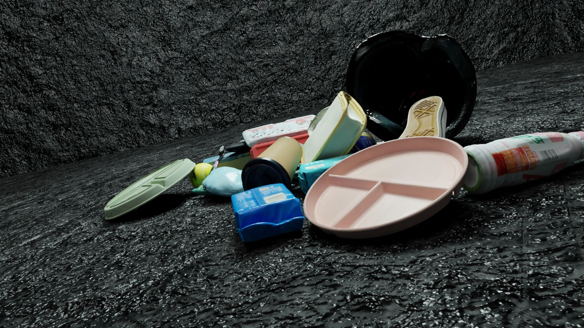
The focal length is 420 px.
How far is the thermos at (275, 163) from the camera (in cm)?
77.4
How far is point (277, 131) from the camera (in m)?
0.986
